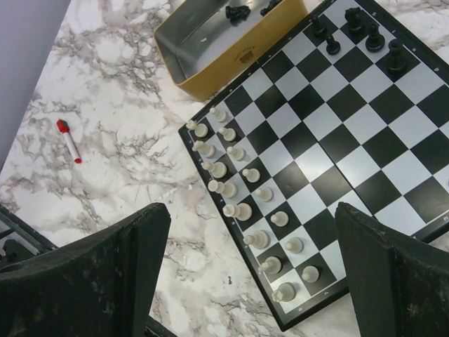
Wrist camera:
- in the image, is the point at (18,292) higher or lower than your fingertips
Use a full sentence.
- In the image, the point at (18,292) appears lower than the fingertips.
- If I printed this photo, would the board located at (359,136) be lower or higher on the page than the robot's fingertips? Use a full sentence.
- The board located at (359,136) is higher in the photo.
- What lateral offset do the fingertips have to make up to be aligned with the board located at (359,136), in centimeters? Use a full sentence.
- Measured sideways from the fingers, the position of the board is 10.6 cm right.
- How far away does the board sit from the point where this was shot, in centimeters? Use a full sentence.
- Relative to the camera, the board sits at a depth of 31.0 cm.
